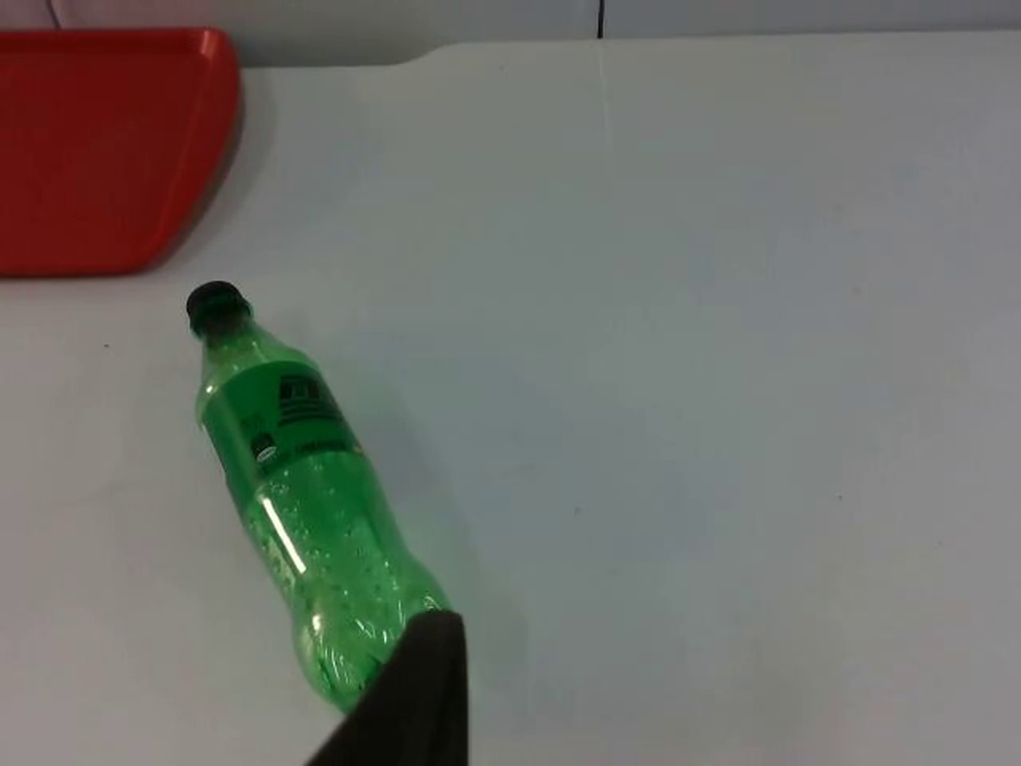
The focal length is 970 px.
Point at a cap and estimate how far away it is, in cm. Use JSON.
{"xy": [214, 302], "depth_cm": 49.2}
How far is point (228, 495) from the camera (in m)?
0.469
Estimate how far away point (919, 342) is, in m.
0.524
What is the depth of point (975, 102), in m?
0.661
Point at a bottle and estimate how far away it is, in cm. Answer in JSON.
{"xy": [303, 485], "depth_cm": 40.0}
